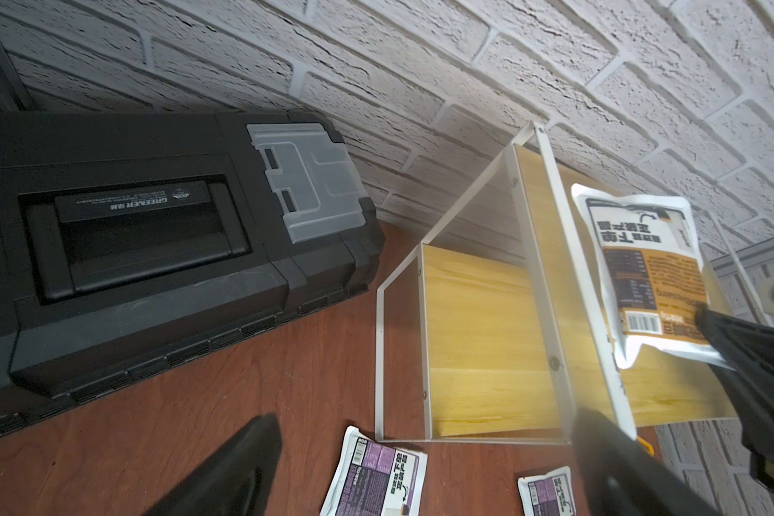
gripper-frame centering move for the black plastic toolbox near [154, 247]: Left: 22 centimetres; down: 3 centimetres.
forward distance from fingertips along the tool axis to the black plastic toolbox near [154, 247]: 16 centimetres.
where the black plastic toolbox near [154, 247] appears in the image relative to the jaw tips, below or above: Above.
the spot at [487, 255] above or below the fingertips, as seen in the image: Above.
